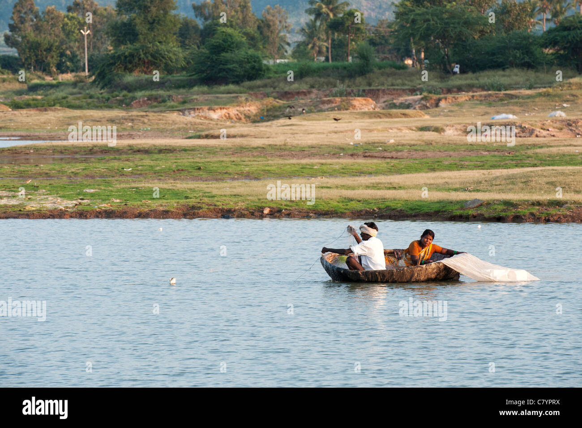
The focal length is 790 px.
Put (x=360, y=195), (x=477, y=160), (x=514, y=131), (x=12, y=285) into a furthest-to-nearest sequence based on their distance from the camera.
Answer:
(x=514, y=131) → (x=477, y=160) → (x=360, y=195) → (x=12, y=285)

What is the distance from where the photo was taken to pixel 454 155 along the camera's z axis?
39.7 metres

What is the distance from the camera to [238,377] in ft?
34.8

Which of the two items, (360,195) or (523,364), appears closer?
(523,364)

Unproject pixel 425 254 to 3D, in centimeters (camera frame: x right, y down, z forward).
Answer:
(283, 85, 1648)

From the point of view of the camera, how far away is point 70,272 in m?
17.6

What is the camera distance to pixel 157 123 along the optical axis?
5925 cm

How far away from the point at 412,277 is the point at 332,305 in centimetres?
244

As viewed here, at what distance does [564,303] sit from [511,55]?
66.4 m

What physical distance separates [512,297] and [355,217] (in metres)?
10.2

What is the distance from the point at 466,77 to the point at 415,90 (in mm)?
6516

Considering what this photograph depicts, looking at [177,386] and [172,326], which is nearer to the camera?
[177,386]

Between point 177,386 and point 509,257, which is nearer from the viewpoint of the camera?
point 177,386

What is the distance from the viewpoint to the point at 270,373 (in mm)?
10758

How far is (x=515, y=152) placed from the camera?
39969mm

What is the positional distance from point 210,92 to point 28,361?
6646 cm

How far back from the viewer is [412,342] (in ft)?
40.0

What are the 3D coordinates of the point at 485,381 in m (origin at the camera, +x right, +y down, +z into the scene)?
(2.56, 2.21, 10.37)

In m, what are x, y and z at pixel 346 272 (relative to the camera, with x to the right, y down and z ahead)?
(1.15, 1.20, 16.19)

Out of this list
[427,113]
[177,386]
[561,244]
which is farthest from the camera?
[427,113]

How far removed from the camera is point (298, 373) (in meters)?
10.7

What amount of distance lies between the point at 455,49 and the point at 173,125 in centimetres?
3427

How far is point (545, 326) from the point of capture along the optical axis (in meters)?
13.1
